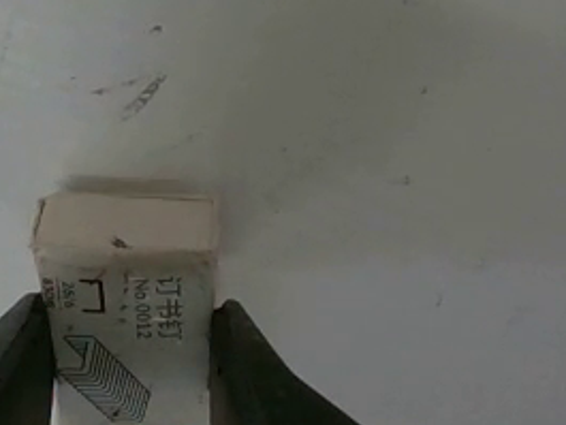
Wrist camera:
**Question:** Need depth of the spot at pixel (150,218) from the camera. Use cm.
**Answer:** 13.8 centimeters

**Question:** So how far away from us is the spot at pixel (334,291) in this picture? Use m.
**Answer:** 0.166 meters

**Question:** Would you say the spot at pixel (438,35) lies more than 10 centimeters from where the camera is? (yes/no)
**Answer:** yes

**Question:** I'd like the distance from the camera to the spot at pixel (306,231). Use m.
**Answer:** 0.156 meters

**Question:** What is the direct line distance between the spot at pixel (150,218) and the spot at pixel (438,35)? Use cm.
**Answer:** 5.4 centimeters

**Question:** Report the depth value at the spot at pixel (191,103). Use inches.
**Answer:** 5.4 inches

